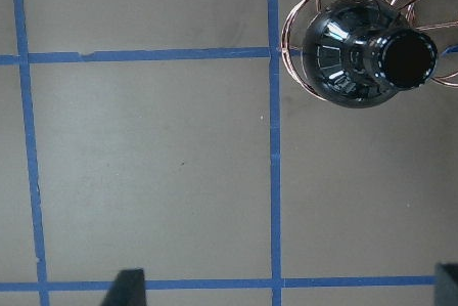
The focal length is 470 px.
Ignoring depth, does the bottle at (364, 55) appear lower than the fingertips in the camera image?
no
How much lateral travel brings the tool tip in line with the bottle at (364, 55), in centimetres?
4.4 cm right
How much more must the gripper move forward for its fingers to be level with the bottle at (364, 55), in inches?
3.2 in
